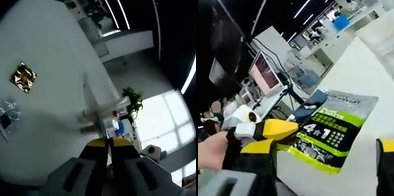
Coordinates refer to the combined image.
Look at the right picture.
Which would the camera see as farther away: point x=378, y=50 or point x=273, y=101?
Point x=273, y=101.
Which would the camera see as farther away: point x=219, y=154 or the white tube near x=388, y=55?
Point x=219, y=154.
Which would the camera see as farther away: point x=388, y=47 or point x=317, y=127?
Point x=317, y=127.
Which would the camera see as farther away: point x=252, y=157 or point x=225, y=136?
Point x=225, y=136.
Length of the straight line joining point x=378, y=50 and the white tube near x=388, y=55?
About 14 millimetres.
